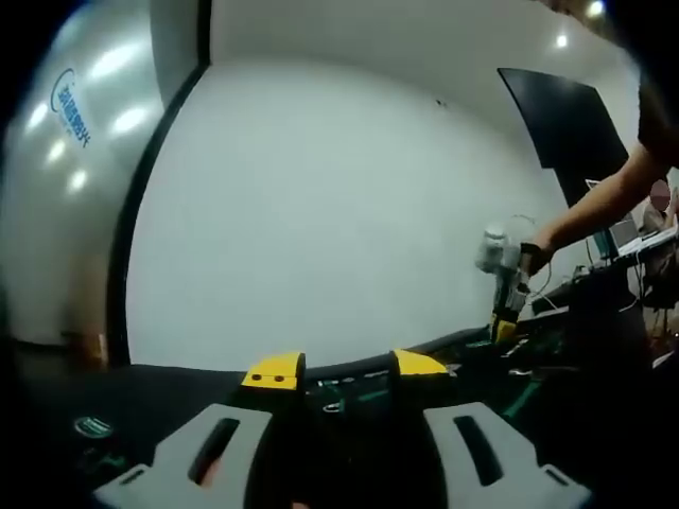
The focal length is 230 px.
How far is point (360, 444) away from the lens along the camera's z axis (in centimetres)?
11.8

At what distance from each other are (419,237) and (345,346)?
50.6 cm

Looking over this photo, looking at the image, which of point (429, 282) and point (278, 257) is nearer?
point (278, 257)

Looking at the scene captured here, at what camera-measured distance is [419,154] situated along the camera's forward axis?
3.409 ft

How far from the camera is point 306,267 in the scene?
679 mm

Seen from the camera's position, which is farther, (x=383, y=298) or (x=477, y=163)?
(x=477, y=163)

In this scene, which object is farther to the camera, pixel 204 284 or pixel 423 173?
pixel 423 173

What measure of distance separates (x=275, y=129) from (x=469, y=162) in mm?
1170

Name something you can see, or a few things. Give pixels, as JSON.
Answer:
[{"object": "dark vertical strip", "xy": [128, 215]}, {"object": "dark panel", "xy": [562, 117]}]

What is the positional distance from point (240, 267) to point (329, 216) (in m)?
0.338

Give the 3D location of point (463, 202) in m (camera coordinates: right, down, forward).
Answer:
(0.623, -0.272, 1.036)

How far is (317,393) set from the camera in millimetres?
251

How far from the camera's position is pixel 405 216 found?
2.849ft

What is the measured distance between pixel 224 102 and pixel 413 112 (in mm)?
1105

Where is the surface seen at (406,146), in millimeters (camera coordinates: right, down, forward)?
(322, -547, 1024)

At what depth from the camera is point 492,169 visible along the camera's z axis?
4.305 feet

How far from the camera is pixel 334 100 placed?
0.987 meters

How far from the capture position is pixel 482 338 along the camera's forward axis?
1.405ft
